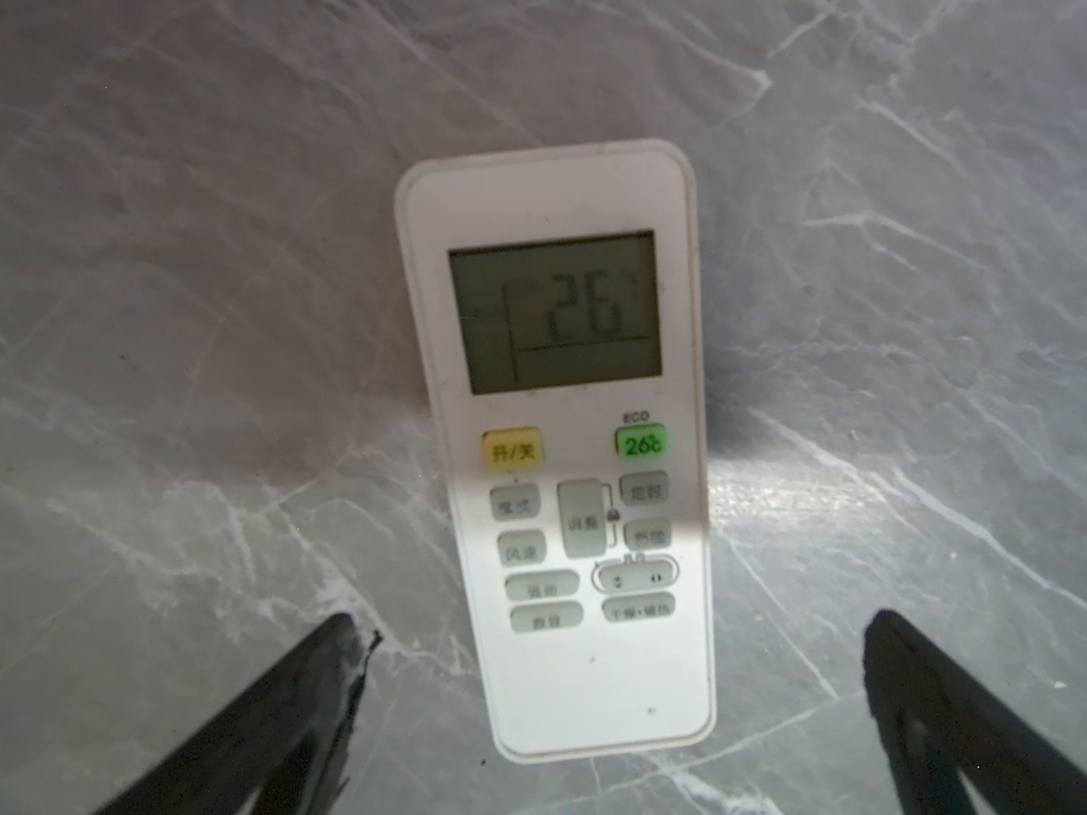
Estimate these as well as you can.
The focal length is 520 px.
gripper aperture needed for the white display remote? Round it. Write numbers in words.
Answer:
Five centimetres.
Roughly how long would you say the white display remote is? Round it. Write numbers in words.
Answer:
Thirteen centimetres.
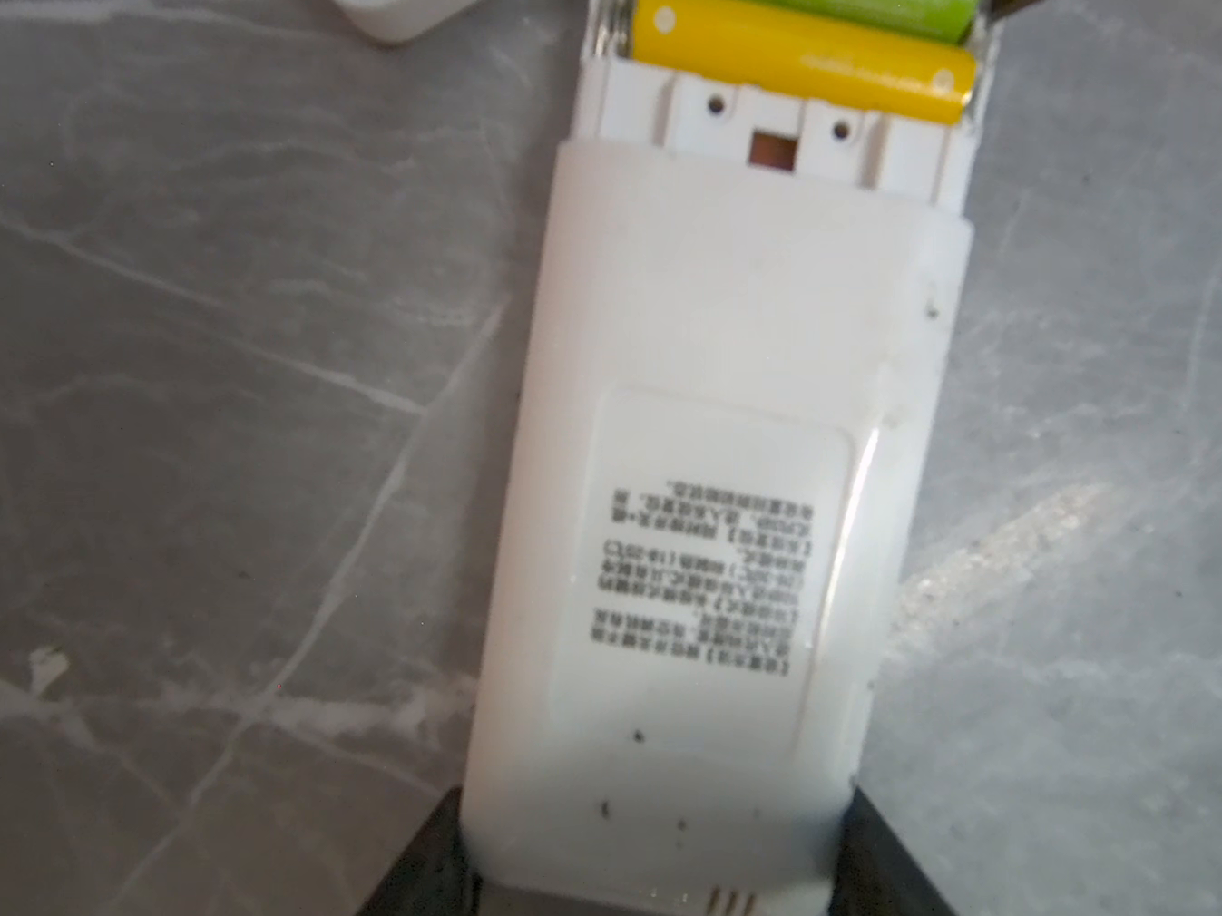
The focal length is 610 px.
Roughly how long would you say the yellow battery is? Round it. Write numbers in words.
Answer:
Four centimetres.
